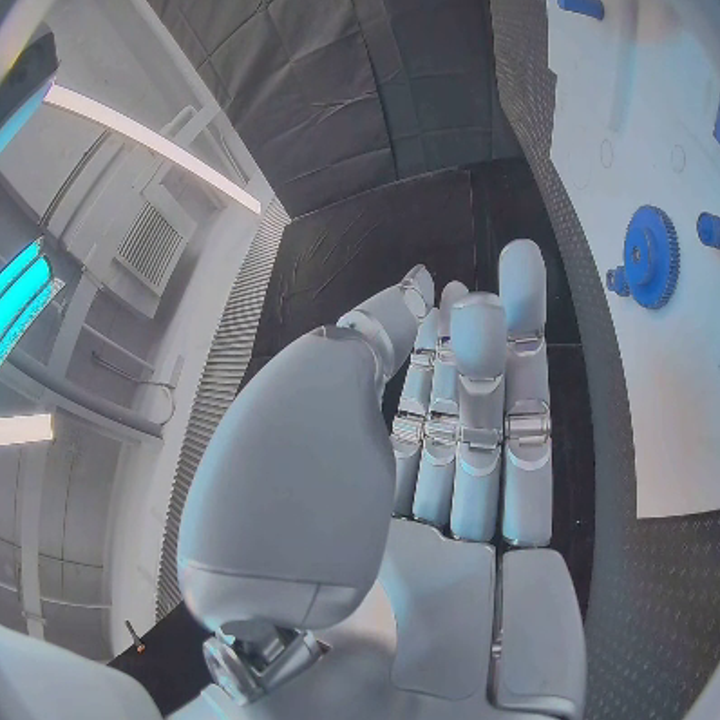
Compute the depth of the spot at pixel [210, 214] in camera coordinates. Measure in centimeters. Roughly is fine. The spot at pixel [210, 214] sits about 204 centimeters away.
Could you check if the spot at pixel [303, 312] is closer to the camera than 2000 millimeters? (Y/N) Y.
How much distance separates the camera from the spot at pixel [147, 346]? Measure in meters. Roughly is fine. The depth is 1.66 meters.
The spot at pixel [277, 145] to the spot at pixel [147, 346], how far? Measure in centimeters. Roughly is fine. Straight line: 174 centimeters.
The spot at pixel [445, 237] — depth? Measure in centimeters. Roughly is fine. It's 85 centimeters away.
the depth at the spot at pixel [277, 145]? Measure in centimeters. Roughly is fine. Around 102 centimeters.
